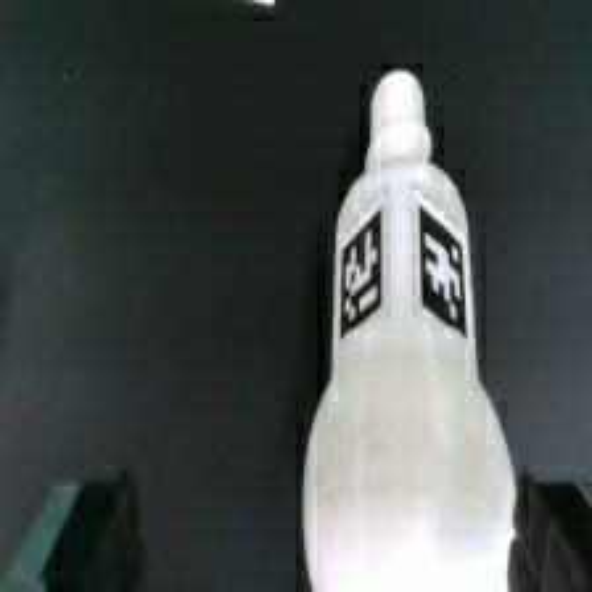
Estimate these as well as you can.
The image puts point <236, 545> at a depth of 15.8 cm.
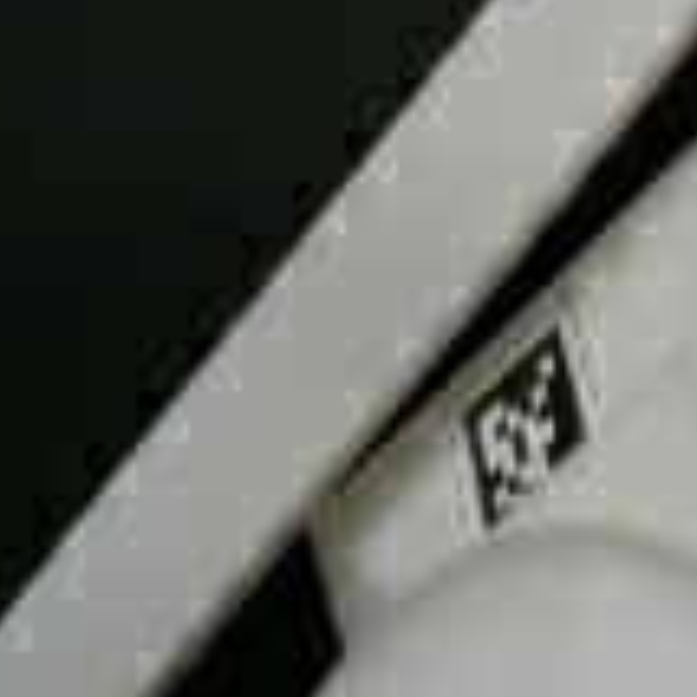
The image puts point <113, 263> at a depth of 21.4 cm.
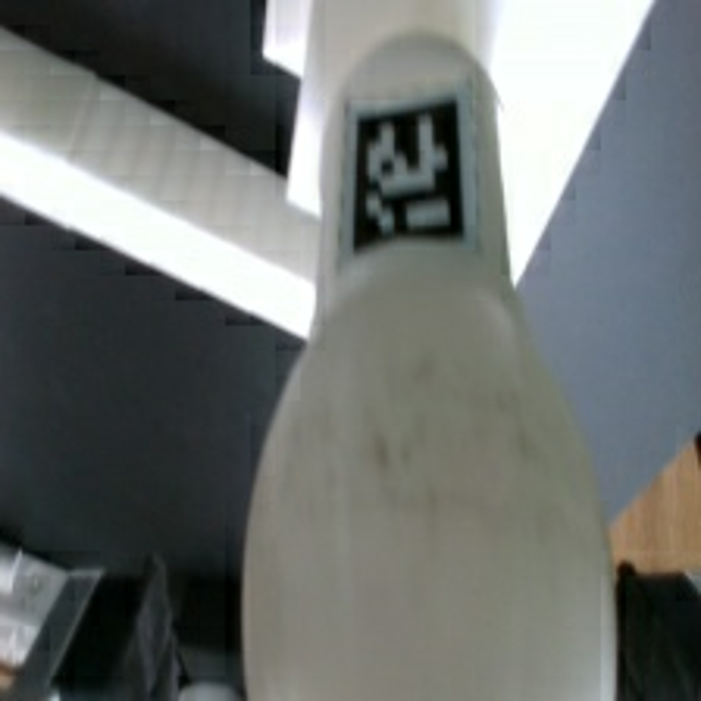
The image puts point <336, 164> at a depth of 10.0 cm.
